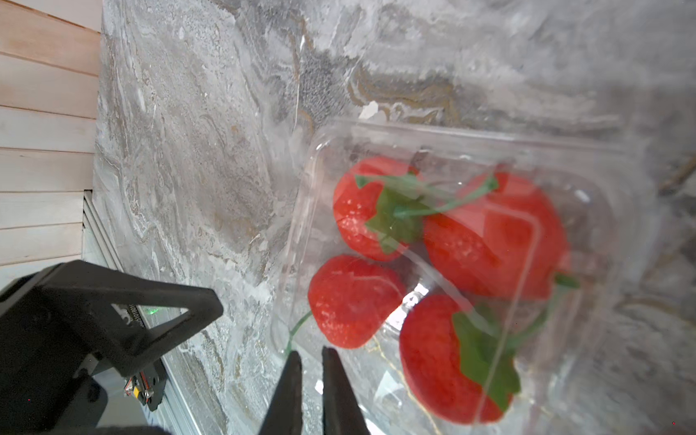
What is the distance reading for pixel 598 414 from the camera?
106 millimetres

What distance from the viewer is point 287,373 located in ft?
0.25

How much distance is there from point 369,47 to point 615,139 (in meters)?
0.10

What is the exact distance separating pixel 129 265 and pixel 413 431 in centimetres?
41.2

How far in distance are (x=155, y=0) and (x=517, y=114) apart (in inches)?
13.69

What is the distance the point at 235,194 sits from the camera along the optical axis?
0.21 meters

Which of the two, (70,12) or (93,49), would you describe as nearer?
(70,12)

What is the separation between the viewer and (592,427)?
0.11 metres

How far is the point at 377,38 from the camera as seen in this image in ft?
0.44

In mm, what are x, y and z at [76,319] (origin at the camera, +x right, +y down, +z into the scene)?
(-125, 44, 113)

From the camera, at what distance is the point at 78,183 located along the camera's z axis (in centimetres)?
46.5

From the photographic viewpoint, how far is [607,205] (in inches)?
3.91

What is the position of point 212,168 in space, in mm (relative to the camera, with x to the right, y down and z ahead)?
(-118, -40, 224)

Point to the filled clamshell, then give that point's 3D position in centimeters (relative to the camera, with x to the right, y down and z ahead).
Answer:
(448, 135), at (4.1, -3.3, 12.2)

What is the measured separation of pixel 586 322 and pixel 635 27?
0.284 ft

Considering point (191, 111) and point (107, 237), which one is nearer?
point (191, 111)

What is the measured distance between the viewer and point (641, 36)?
92 millimetres

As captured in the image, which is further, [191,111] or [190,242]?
[190,242]
